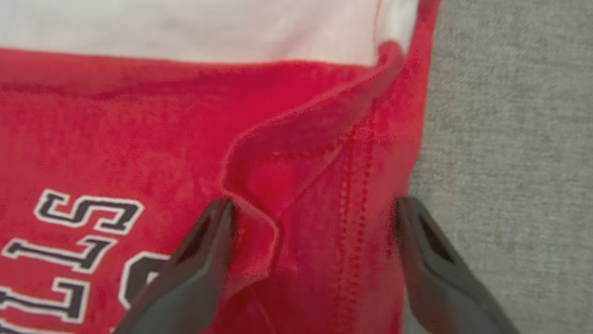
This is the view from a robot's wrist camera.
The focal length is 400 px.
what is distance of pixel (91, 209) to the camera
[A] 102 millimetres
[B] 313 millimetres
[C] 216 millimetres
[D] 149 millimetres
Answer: [A] 102 millimetres
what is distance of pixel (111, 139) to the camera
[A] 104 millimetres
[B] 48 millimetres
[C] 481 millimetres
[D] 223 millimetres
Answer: [A] 104 millimetres
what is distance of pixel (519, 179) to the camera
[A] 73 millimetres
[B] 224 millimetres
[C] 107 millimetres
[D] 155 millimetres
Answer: [C] 107 millimetres
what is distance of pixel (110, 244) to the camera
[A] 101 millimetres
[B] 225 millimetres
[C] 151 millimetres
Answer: [A] 101 millimetres
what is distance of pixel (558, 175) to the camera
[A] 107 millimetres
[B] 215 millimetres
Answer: [A] 107 millimetres
